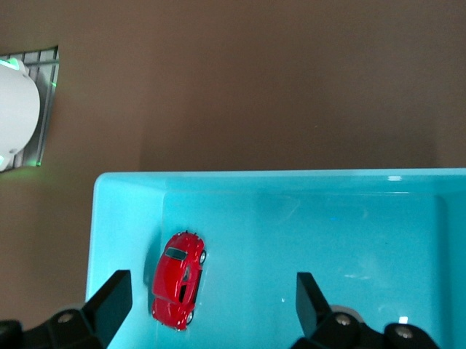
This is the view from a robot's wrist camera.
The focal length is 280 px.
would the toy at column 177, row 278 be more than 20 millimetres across yes
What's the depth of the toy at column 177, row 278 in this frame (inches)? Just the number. 11.9
